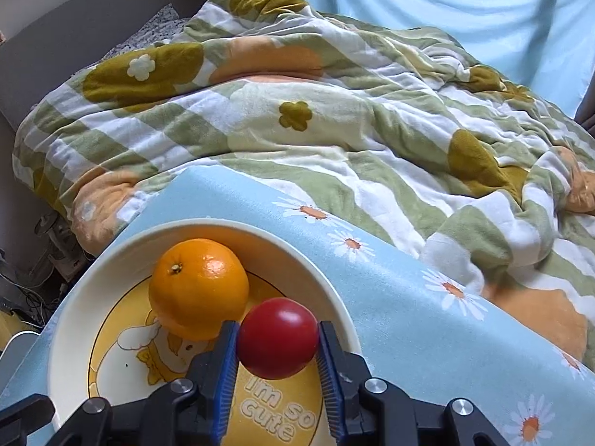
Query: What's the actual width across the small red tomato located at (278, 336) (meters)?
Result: 0.030 metres
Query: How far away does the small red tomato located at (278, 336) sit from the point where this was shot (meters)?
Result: 0.103 metres
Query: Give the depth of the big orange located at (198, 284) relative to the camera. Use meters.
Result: 0.143 metres
